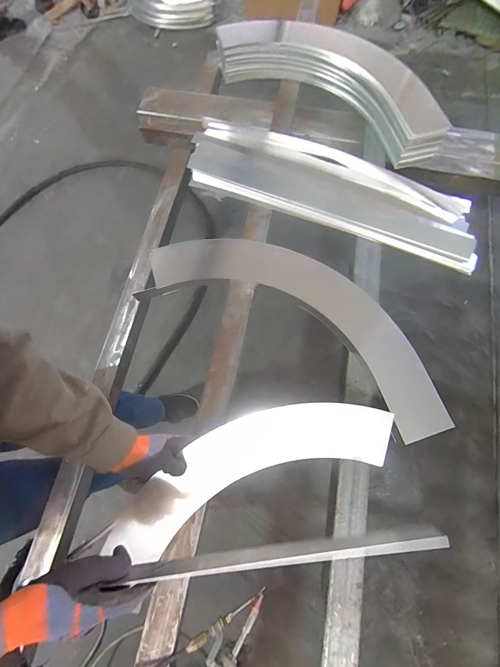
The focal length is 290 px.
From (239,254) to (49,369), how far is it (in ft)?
1.410

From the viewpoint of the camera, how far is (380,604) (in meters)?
0.985

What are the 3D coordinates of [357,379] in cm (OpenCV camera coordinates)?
(22.2, 9.5, 59.3)

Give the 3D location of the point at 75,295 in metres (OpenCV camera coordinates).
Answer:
(-0.851, -0.185, 1.401)

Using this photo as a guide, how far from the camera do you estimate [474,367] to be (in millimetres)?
1234

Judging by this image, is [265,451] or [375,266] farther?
[375,266]

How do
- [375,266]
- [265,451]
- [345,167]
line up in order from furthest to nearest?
[345,167], [375,266], [265,451]

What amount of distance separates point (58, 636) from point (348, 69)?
1.227 m

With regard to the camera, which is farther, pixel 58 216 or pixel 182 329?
pixel 58 216

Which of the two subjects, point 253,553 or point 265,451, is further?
point 265,451

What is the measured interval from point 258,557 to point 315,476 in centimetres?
73.5

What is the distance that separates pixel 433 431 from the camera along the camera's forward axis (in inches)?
20.36

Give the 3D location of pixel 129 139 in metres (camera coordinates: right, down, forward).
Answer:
(-0.696, -1.121, 1.658)

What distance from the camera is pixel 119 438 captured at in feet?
1.414

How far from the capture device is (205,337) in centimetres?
131.5

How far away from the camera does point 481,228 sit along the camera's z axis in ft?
4.447

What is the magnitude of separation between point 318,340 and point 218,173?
73.7cm

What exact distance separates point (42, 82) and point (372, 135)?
208.4 centimetres

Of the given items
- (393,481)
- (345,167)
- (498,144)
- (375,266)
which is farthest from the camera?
(393,481)

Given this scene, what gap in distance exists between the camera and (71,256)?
142.5cm

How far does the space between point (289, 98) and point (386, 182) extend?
427 mm

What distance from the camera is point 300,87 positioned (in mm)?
859

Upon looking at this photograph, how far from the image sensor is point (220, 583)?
38.69 inches
